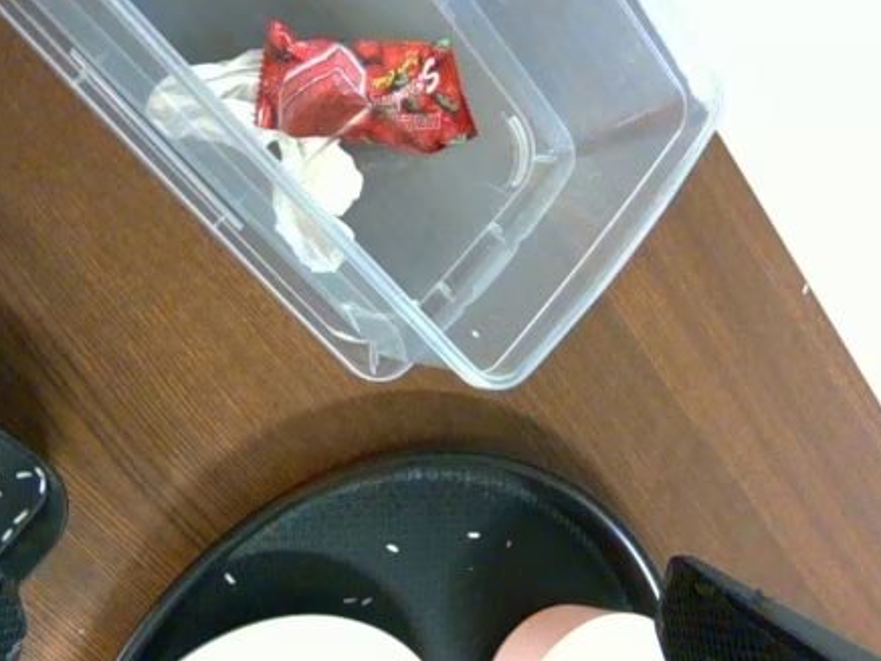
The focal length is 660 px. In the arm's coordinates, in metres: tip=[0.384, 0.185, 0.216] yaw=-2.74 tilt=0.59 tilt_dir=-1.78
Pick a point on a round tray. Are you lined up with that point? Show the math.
Round tray: pixel (431, 544)
Where the gripper would land: (170, 442)
Error right in the image ≈ 0.138 m
Error up in the image ≈ -0.059 m
Image right, in the arm's axes = (cos(yaw), sin(yaw)) = (cos(-2.74), sin(-2.74)) = (-0.920, -0.391)
Image up, in the arm's axes = (-sin(yaw), cos(yaw)) = (0.391, -0.920)
Move = error right × image right + error up × image up = 0.138 × (-0.920, -0.391) + (-0.059) × (0.391, -0.920) = (-0.150, 0.000) m
Goal = tip + move = (0.384, 0.185) + (-0.150, 0.000) = (0.234, 0.185) m
Length of the move = √((-0.150)² + 0.000²) = 0.150 m
Lined up (within 0.02 m)? 0.150 ≥ 0.02, so no
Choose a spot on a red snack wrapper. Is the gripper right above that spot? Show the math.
Red snack wrapper: pixel (372, 91)
Where the gripper would land: (170, 442)
Error right in the image ≈ 0.089 m
Error up in the image ≈ 0.169 m
Image right, in the arm's axes = (cos(yaw), sin(yaw)) = (cos(-2.74), sin(-2.74)) = (-0.920, -0.391)
Image up, in the arm's axes = (-sin(yaw), cos(yaw)) = (0.391, -0.920)
Move = error right × image right + error up × image up = 0.089 × (-0.920, -0.391) + 0.169 × (0.391, -0.920) = (-0.016, -0.190) m
Goal = tip + move = (0.384, 0.185) + (-0.016, -0.190) = (0.368, -0.005) m
Length of the move = √((-0.016)² + (-0.190)²) = 0.191 m
Lined up (within 0.02 m)? 0.191 ≥ 0.02, so no
